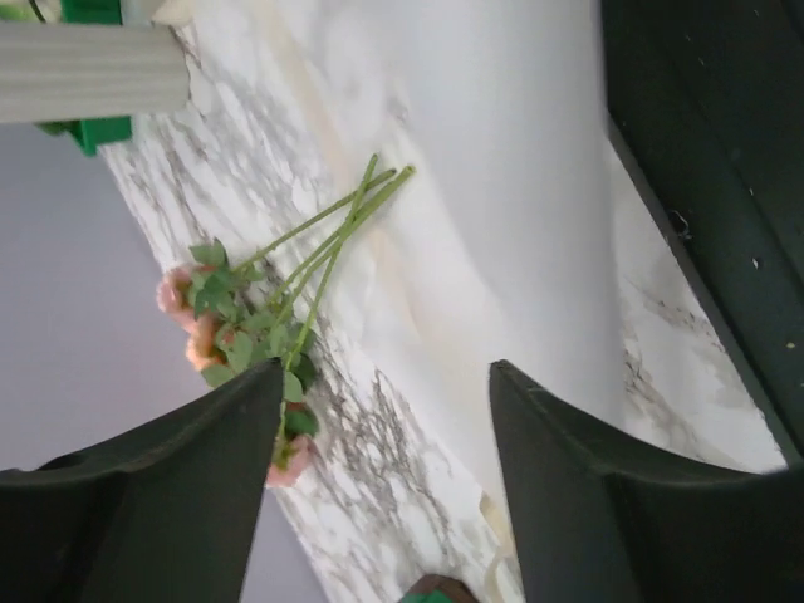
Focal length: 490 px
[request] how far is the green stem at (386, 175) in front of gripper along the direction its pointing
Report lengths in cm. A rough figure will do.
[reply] Roughly 23 centimeters.
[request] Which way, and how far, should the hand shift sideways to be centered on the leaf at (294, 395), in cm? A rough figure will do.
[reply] 11 centimeters to the left, roughly.
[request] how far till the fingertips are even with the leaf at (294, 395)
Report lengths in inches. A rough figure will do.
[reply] 7 inches in the pointing direction.
